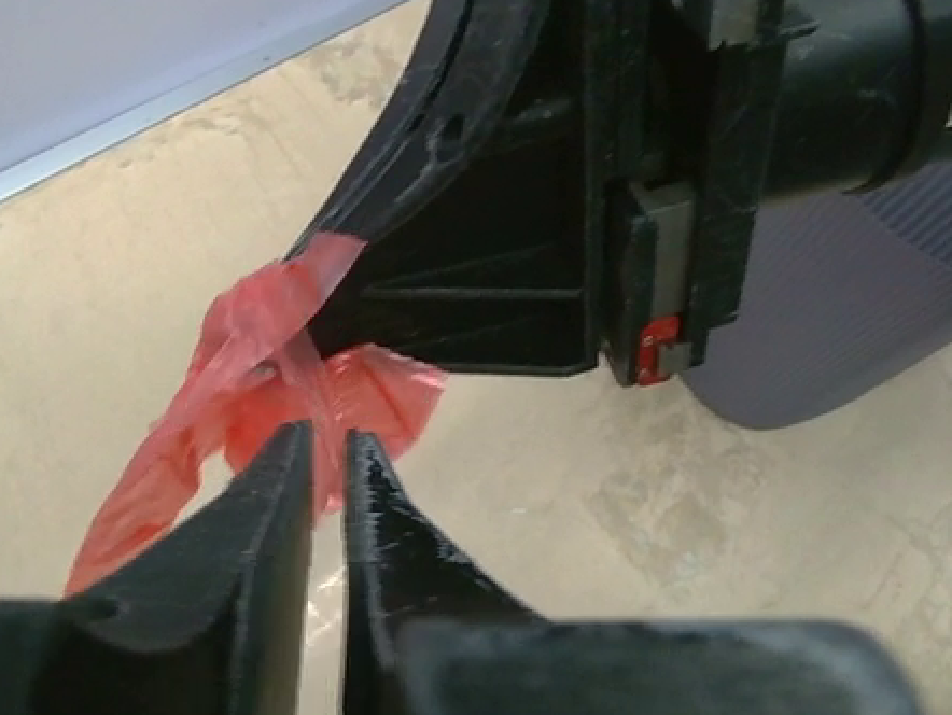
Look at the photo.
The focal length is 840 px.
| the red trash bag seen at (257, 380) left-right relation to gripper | Left |
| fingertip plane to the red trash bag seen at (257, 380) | 3 centimeters |
